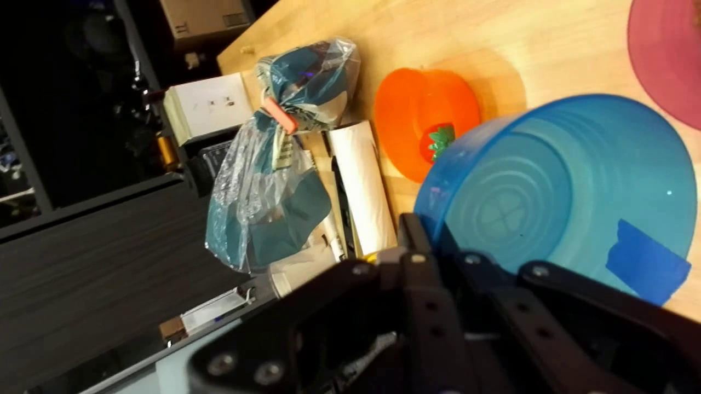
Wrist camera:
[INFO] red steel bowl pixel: not found
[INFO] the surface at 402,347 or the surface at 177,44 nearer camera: the surface at 402,347
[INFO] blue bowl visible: true
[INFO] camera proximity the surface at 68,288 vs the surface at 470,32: the surface at 470,32
